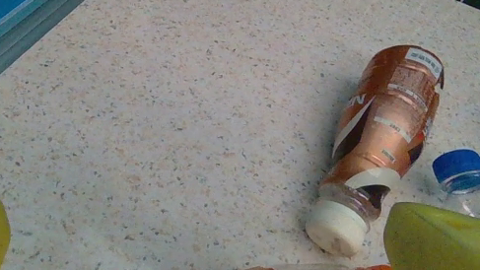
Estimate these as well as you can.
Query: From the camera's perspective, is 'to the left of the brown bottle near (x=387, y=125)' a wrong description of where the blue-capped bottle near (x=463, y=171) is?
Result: Yes
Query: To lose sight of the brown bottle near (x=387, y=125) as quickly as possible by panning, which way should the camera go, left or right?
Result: Left
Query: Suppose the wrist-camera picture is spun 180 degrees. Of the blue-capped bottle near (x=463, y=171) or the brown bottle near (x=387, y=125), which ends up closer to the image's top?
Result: The blue-capped bottle
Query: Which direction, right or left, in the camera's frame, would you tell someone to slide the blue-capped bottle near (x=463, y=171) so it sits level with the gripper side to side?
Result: Left
